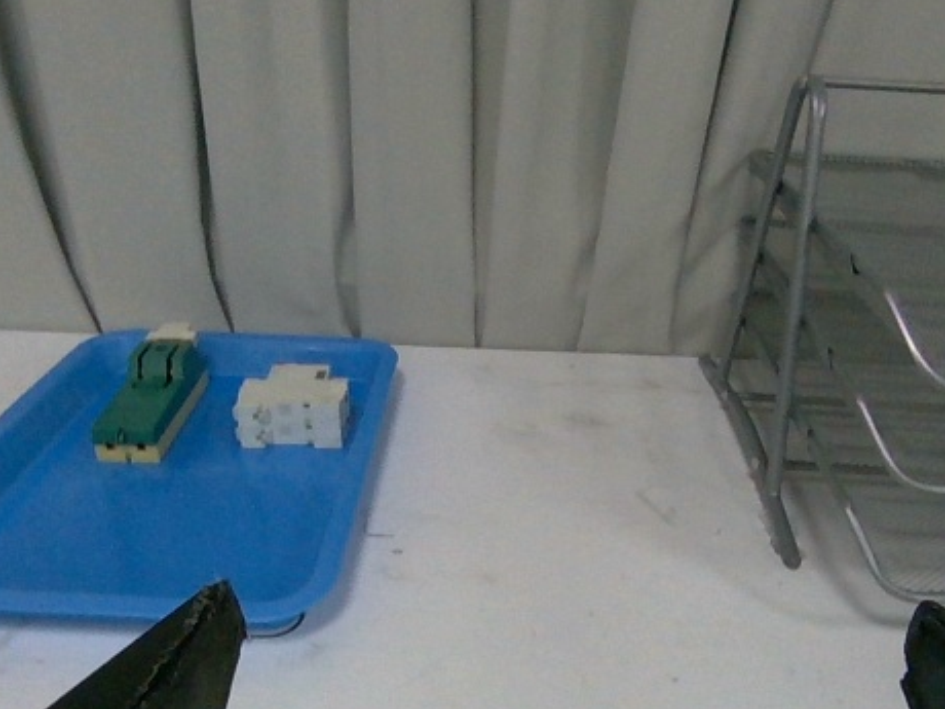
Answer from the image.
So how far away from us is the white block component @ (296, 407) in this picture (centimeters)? ~57.0 centimeters
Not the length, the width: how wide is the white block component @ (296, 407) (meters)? ~0.080 meters
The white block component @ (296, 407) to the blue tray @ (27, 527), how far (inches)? ~7.2 inches
